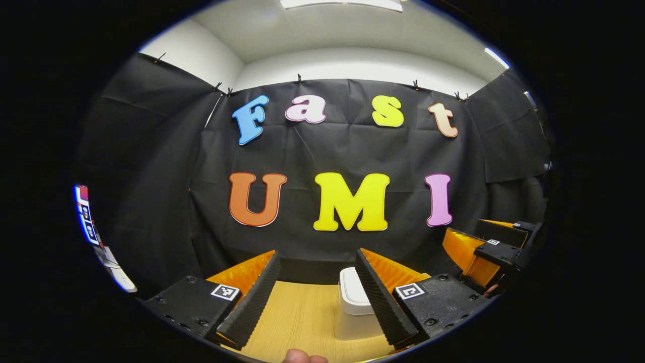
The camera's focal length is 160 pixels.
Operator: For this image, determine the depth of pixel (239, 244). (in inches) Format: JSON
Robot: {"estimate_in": 24.4}
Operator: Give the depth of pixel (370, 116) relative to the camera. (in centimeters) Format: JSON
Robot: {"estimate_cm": 62.1}
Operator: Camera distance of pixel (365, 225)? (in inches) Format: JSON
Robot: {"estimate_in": 22.6}
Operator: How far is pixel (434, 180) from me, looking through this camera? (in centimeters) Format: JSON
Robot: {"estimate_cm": 55.7}
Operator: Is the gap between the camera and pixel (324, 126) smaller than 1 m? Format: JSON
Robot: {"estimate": true}
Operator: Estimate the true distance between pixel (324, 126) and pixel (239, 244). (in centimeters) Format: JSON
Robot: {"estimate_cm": 69.9}
